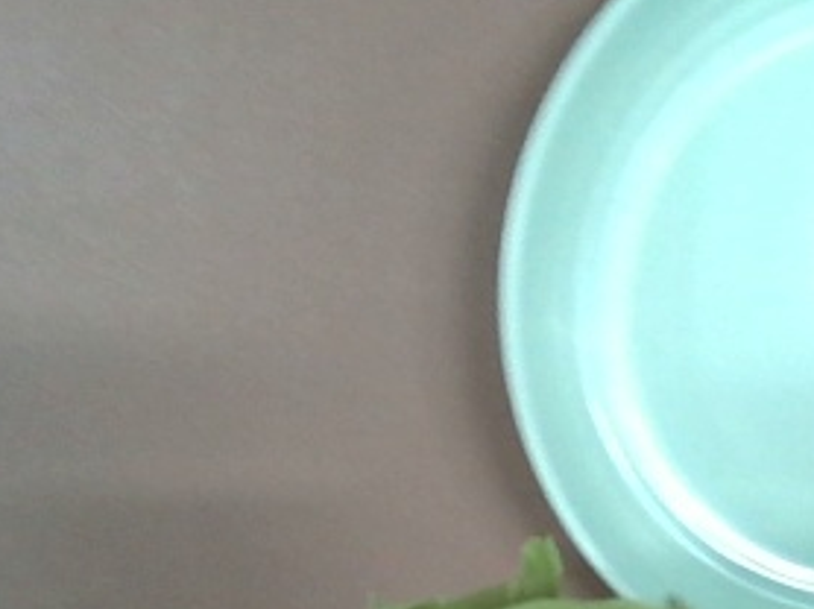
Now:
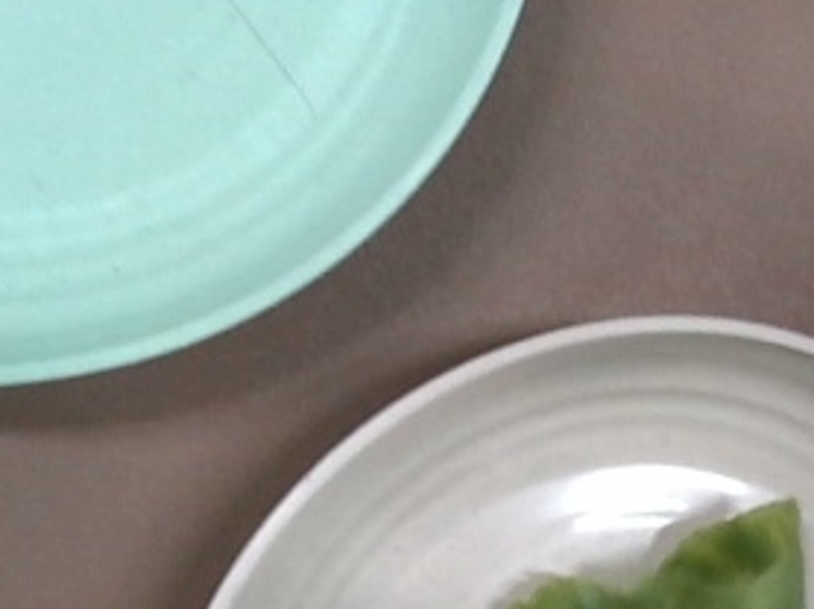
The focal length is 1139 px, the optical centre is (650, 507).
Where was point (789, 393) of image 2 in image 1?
out of view
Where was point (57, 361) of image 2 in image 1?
out of view
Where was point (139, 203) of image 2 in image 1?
out of view
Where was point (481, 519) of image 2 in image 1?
out of view
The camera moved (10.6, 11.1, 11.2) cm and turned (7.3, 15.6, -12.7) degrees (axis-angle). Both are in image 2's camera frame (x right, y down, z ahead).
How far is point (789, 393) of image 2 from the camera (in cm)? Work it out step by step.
Match in image 1: out of view, so can't triangulate
Estimated depth: about 23.0 cm
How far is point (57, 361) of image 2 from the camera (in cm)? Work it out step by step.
Match in image 1: out of view, so can't triangulate
Estimated depth: about 17.8 cm
